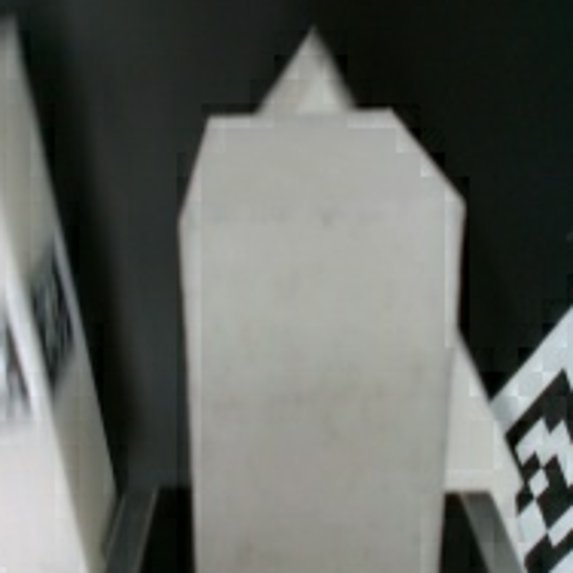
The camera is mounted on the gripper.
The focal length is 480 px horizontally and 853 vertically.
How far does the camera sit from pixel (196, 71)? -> ~14.9 cm
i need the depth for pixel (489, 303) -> ~17.7 cm
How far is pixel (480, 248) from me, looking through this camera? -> ~17.1 cm
